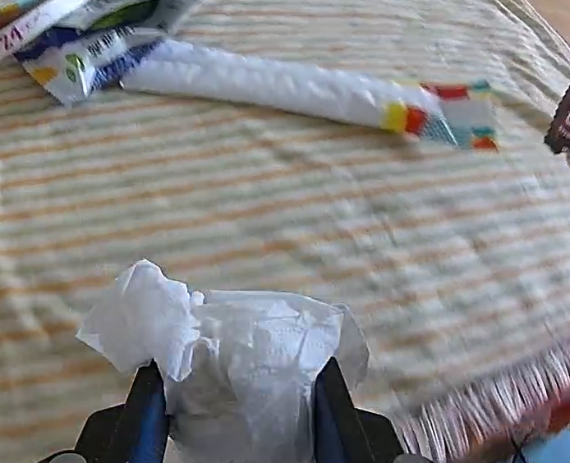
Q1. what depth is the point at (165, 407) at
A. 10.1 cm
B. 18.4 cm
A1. A

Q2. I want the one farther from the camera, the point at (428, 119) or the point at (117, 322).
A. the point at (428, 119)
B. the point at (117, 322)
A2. A

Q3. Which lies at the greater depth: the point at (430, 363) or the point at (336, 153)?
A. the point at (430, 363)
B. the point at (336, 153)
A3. B

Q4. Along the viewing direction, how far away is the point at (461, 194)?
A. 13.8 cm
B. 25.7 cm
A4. B

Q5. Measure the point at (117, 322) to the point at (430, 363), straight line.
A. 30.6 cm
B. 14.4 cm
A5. B

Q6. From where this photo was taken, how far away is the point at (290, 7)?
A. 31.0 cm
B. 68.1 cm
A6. A

